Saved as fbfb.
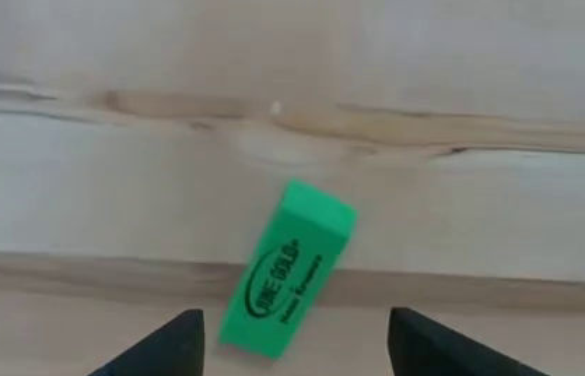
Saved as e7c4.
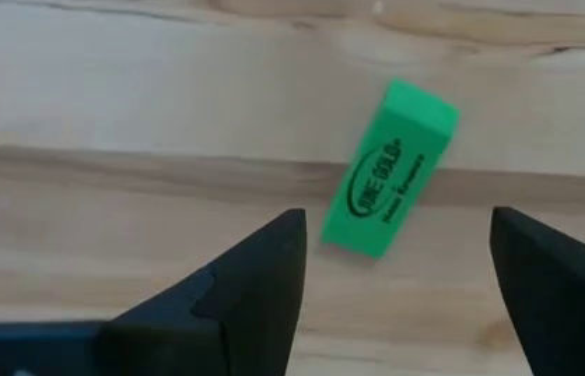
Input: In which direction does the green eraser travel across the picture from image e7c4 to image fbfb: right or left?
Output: Left.
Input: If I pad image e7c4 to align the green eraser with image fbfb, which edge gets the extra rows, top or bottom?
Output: Top.
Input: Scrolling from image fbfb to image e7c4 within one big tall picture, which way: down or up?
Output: Down.
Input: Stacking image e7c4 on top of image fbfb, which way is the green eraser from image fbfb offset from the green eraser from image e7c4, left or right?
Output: Left.
